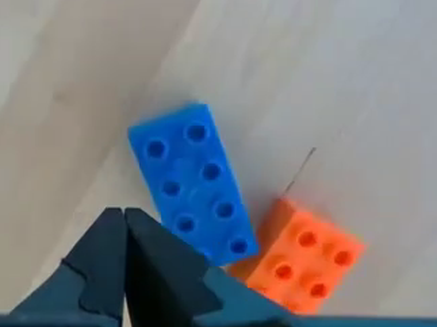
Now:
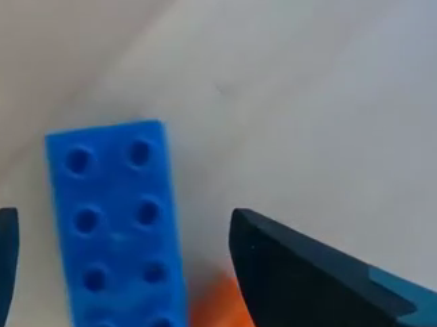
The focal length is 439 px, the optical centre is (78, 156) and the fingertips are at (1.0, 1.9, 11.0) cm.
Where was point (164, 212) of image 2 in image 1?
[222, 169]
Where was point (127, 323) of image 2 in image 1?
[215, 248]
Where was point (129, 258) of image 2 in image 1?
[205, 205]
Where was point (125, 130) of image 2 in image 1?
[182, 117]
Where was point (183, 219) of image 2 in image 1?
[236, 165]
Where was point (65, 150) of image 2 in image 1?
[145, 143]
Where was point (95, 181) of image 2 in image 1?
[170, 159]
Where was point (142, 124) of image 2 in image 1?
[194, 110]
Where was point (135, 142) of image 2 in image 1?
[192, 125]
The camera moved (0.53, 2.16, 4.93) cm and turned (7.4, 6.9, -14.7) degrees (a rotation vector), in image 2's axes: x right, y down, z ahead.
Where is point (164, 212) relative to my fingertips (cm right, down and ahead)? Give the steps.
In image 1: (222, 169)
Lens distortion: small
With the camera's turn undone = (222, 169) rotated by (-7.4, -6.9, 14.7) degrees = (153, 254)
Parallax in y = 254 - 212 = 42 px
Pixels from centre = 254 - 156 = 98 px
Depth = (focal length * move down - pixels from centre * move ahead) / parallax = (439 * 2.16 - 98 * 4.93) / 42 = (948.24 - 483.14) / 42 = 465.1 / 42 = 11.1 cm
Right of the camera = (x - centre x) * depth / focal length = (164 - 78) * 11.1 / 439 = 2.2 cm
Down from the camera = (y - centre y) * depth / focal length = (212 - 156) * 11.1 / 439 = 1.4 cm
From the fingertips = (right, down, depth) - fingertips = (2.2, 1.4, 11.1) - (1.0, 1.9, 11.0) = (1.2, -0.5, 0.1) cm
Between the fingers? yes
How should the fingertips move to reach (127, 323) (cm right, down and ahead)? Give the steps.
In image 1: (215, 248)
Lens distortion: small
With the camera's turn undone = (215, 248) rotated by (-7.4, -6.9, 14.7) degrees = (128, 331)
Parallax in y = 331 - 323 = 8 px, too small to triangulate
Depth: about 11.6 cm
Right of the camera = (x - centre x) * depth / focal length = (127 - 78) * 11.6 / 439 = 1.3 cm
Down from the camera = (y - centre y) * depth / focal length = (323 - 156) * 11.6 / 439 = 4.4 cm
From the fingertips = (right, down, depth) - fingertips = (1.3, 4.4, 11.6) - (1.0, 1.9, 11.0) = (0.3, 2.5, 0.6) cm
Between the fingers? no
